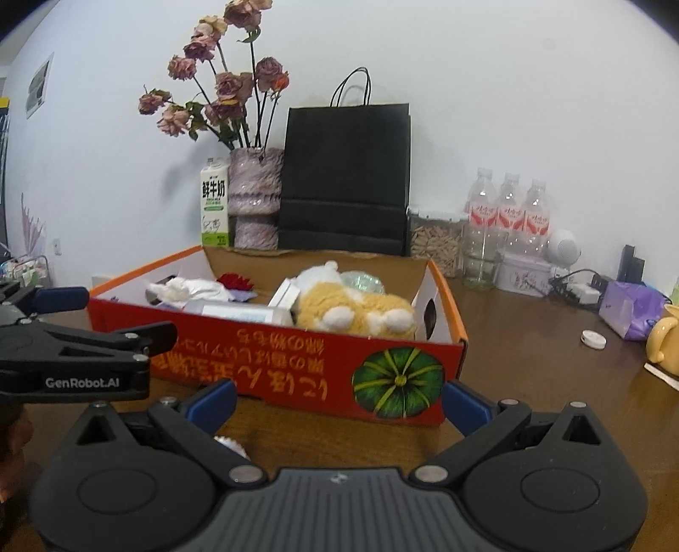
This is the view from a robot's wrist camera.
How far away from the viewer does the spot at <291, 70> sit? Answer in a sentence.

The range from the camera to the spot at <291, 70> is 60.9 centimetres.

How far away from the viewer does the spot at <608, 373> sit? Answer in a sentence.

The range from the camera to the spot at <608, 373> is 26.4 centimetres.

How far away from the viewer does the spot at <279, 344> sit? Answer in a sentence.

The range from the camera to the spot at <279, 344> is 20.1 centimetres.

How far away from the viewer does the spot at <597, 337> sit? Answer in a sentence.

The range from the camera to the spot at <597, 337> is 33.2 centimetres.

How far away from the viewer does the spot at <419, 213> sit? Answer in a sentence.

The range from the camera to the spot at <419, 213> is 55.4 centimetres.

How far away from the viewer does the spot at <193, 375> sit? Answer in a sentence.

The range from the camera to the spot at <193, 375> is 23.0 centimetres.

